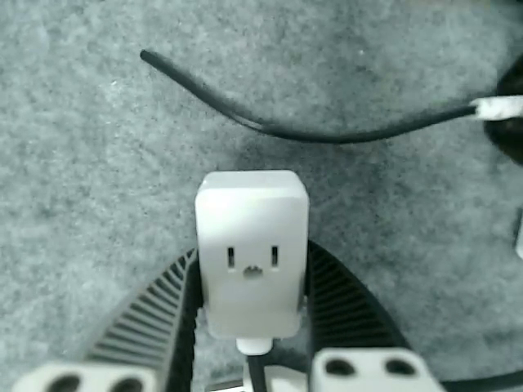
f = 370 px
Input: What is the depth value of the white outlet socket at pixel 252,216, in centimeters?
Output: ~10.3 centimeters
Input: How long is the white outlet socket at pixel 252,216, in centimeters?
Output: ~5.3 centimeters
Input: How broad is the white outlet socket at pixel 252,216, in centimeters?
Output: ~3.1 centimeters
